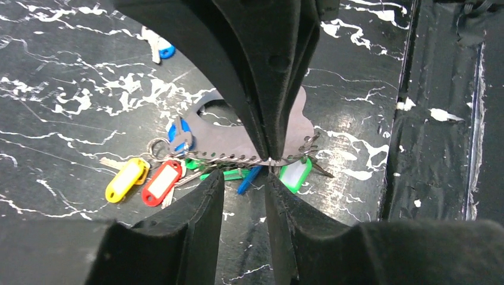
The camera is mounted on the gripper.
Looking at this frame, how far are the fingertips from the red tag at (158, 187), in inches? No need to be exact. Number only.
5
